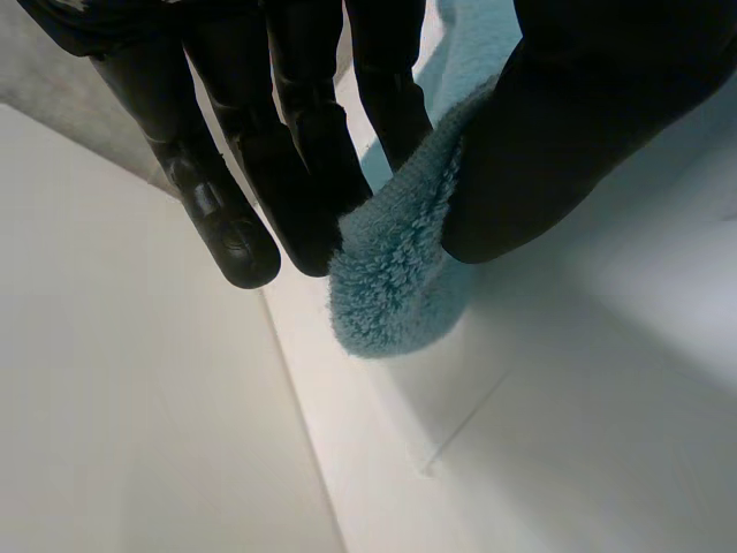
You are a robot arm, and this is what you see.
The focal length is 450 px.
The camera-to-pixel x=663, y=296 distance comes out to 18.7 centimetres.
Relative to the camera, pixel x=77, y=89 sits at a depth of 55.3 centimetres.
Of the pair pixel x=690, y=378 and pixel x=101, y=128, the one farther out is pixel x=101, y=128.
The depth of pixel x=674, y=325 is 18.1 centimetres.
